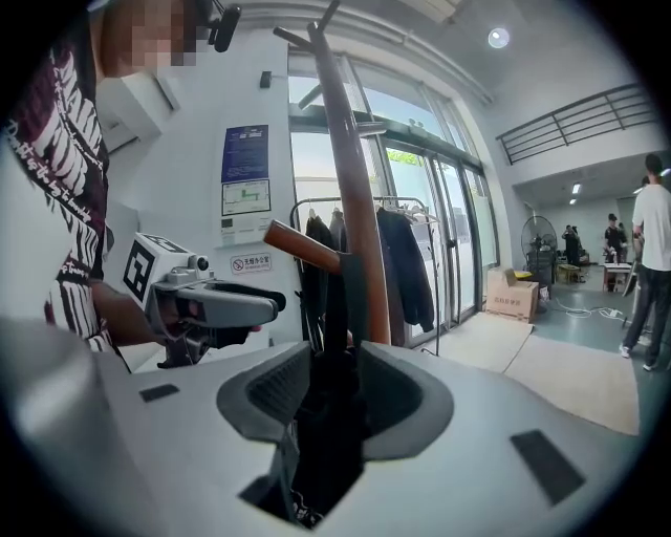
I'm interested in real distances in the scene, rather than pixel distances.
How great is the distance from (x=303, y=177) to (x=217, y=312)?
1404mm

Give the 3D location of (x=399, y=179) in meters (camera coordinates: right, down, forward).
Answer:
(0.714, -0.967, 1.557)

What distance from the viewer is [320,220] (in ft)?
2.579

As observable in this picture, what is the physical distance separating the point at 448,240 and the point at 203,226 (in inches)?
93.35

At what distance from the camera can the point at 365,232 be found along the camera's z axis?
0.141 metres

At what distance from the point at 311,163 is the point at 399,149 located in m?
1.122

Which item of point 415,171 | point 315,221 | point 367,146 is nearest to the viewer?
point 315,221

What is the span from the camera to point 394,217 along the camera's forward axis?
0.856 m

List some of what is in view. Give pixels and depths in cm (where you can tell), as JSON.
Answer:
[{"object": "pole", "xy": [350, 209], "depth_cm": 14.4}, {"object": "bag", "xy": [324, 420]}]

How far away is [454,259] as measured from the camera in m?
1.740

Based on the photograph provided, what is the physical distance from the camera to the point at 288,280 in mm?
912

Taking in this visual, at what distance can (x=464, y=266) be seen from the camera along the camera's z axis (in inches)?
74.58

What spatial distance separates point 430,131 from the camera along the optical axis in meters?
1.782

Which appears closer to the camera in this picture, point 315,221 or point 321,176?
point 315,221

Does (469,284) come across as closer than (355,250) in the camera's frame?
No

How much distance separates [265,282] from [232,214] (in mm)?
448

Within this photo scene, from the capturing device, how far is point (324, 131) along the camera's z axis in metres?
1.296

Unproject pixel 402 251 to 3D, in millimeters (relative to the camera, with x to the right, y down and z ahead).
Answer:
(355, -84, 806)
